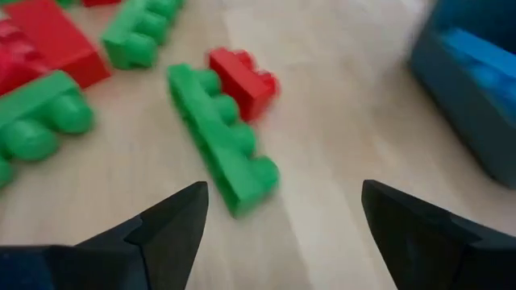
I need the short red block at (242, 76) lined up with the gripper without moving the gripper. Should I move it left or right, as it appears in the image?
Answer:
Right
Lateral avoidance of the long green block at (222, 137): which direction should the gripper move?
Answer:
Right
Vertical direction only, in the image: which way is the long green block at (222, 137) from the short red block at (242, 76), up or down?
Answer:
Down
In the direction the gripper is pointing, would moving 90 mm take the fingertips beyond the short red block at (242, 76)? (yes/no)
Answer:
No
